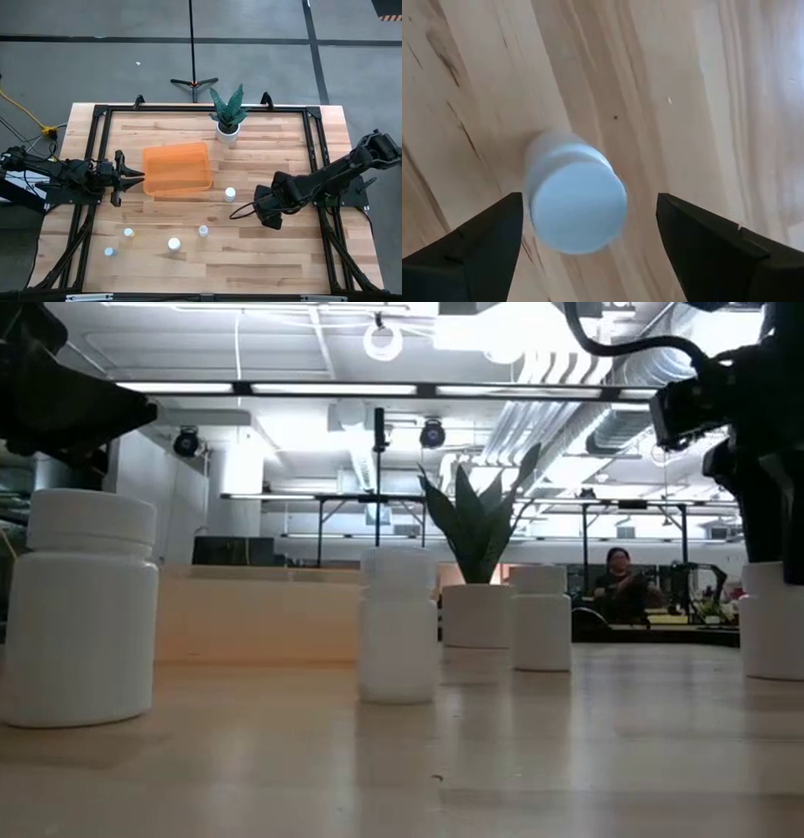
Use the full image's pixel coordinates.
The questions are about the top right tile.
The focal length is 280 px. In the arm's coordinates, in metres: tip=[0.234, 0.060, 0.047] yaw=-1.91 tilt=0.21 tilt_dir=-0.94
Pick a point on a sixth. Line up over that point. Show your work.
Sixth: pixel (573, 200)
Where the gripper would land: (594, 202)
Gap right in the picture ≈ -0.011 m
Gap up in the picture ≈ 0.006 m
Picture right, in the arm's axes = (cos(yaw), sin(yaw)) = (cos(-1.91), sin(-1.91)) = (-0.333, -0.943)
Picture up, in the arm's axes = (-sin(yaw), cos(yaw)) = (0.943, -0.333)
Move = gap right * picture right + gap up * picture up = -0.011 * (-0.333, -0.943) + 0.006 * (0.943, -0.333) = (0.009, 0.008) m
Target = tip + move = (0.234, 0.060) + (0.009, 0.008) = (0.243, 0.068) m
Distance to move = sqrt(0.009^2 + 0.008^2) = 0.012 m
Already lined up (within 0.02 m)? 0.012 < 0.02, so yes
